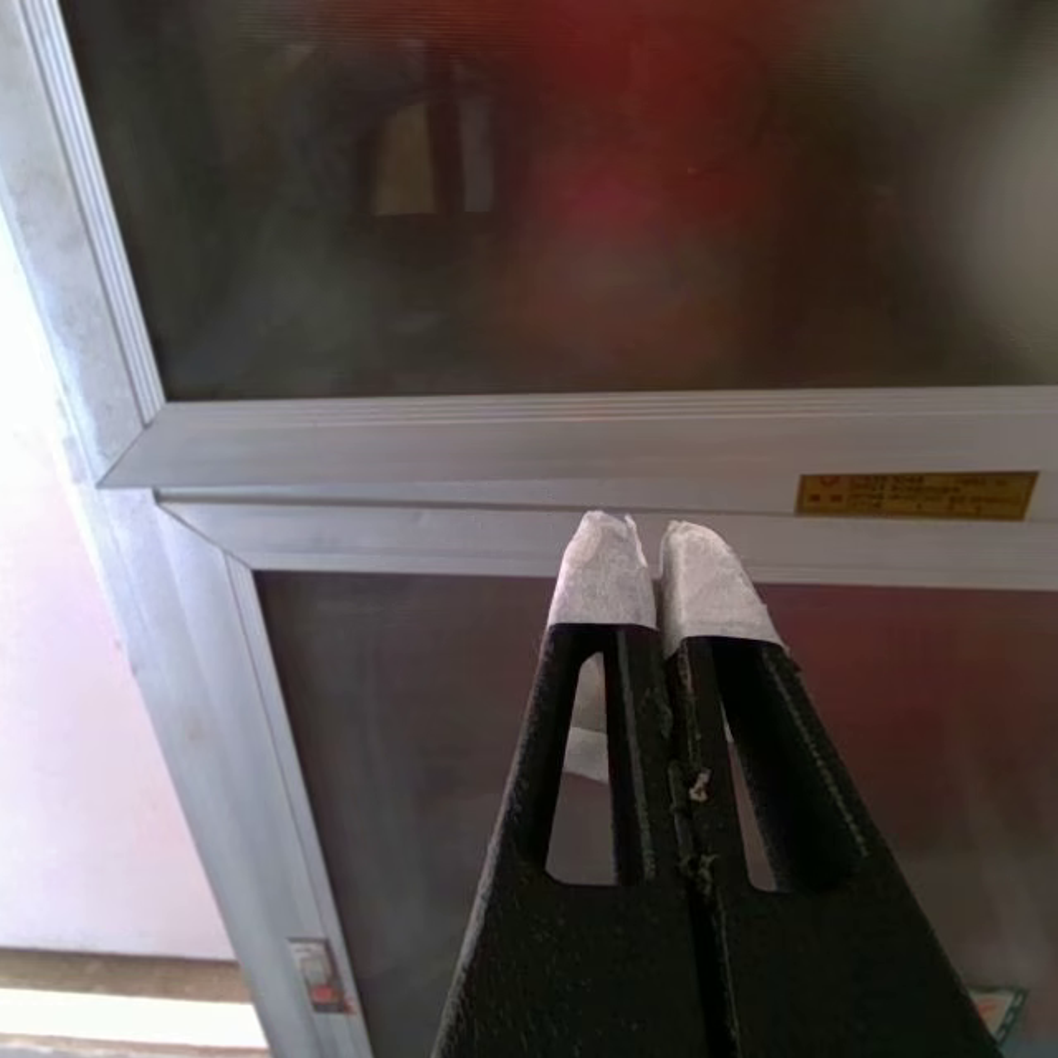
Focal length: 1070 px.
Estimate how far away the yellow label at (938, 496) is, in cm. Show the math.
Physical size ~ 8.5 cm
Edges: (797, 496), (1030, 496)
Apparent size = 1030 - 797 = 233 px
Depth = focal length * physical size / apparent size = 1070 * 8.5 / 233 = 39.0 cm
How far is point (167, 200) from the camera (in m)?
0.351
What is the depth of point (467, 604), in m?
0.450
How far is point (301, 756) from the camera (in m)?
0.522
